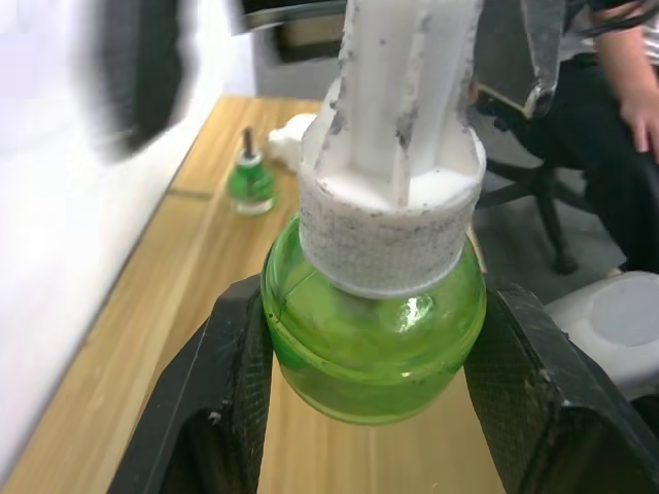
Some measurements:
(1) From the camera, how far is the spot at (231, 176)?
Solution: That's 37.0 cm.
(2) From the camera, how far is the spot at (293, 442)?
Solution: That's 22.2 cm.
(3) From the camera, how far is the spot at (327, 393)?
Solution: That's 7.3 cm.
(4) From the camera, how far is the spot at (229, 193)?
Solution: That's 37.8 cm.
(5) From the camera, how far is the spot at (335, 458)?
Solution: That's 21.6 cm.
(6) From the camera, how far is the spot at (307, 374)?
Solution: That's 7.2 cm.
(7) Depth reading at the spot at (426, 386)?
Solution: 7.1 cm or so.
